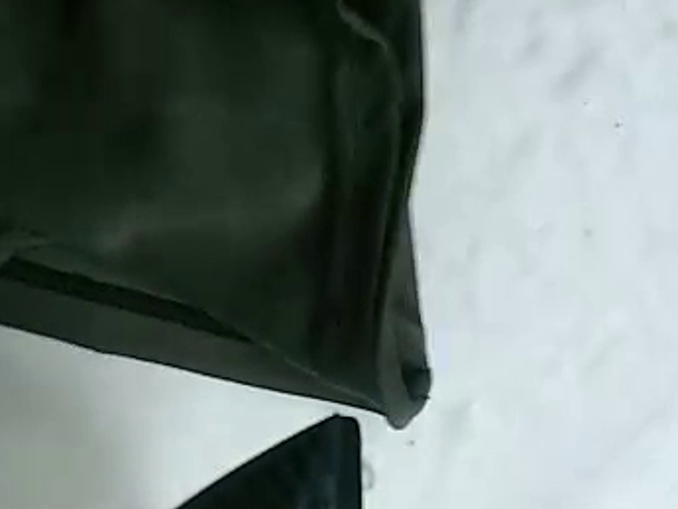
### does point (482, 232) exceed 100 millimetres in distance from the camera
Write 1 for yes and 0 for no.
1

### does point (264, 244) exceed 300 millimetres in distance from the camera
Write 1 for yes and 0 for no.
0

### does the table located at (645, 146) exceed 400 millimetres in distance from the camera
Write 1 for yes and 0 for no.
0

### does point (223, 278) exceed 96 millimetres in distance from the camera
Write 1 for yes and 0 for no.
1

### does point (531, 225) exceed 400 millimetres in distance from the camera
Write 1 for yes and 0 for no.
0

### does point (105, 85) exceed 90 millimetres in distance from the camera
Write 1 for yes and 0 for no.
1

